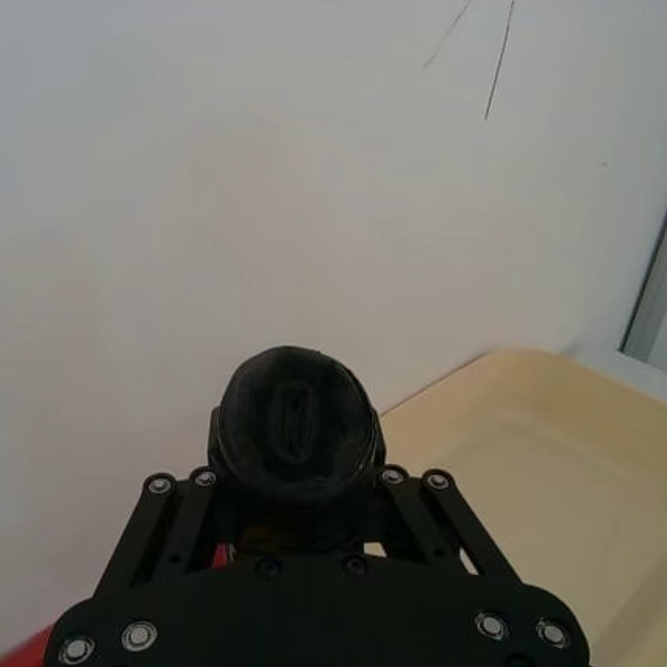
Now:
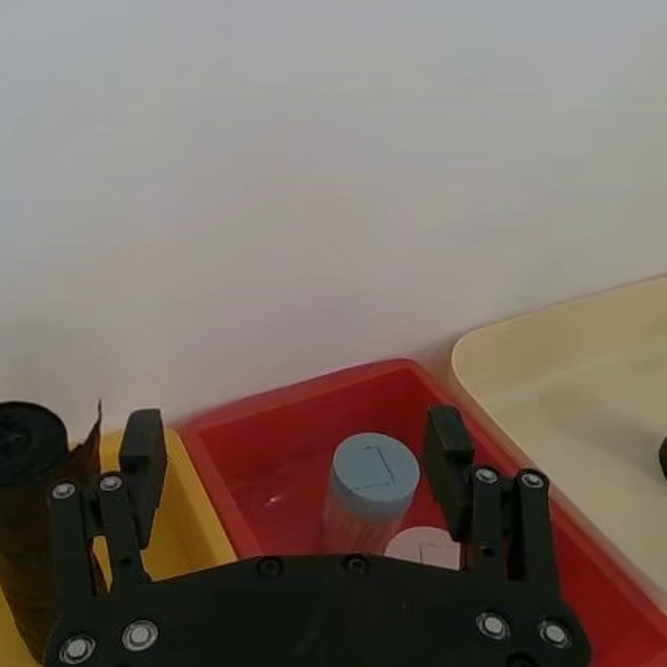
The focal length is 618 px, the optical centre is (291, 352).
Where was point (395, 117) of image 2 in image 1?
[115, 321]
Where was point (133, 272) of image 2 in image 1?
out of view
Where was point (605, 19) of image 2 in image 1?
[322, 176]
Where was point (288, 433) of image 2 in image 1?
hidden
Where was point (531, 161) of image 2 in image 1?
[291, 313]
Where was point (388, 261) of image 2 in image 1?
[159, 450]
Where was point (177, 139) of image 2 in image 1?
out of view
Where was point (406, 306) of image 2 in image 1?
hidden
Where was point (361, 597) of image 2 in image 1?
on the gripper
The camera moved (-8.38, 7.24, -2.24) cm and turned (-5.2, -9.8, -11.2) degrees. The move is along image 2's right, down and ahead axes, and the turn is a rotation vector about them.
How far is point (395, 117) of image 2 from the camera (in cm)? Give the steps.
In image 1: (115, 321)
Lens distortion: small
Corrected for the turn = (115, 321) rotated by (5.2, 9.8, 11.2) degrees = (238, 244)
Disparity in x = 238 - 395 = -157 px
Pixels from centre = 238 - 291 = -53 px
Depth = (focal length * move right - pixels from centre * move ahead) / disparity = (618 * (-8.38) - (-53) * (-2.24)) / (-157) = (-5178.84 - 118.72) / (-157) = -5297.56 / (-157) = 33.7 cm
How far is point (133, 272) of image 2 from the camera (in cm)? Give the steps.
In image 1: out of view, so can't triangulate
Depth by eye: about 31.5 cm
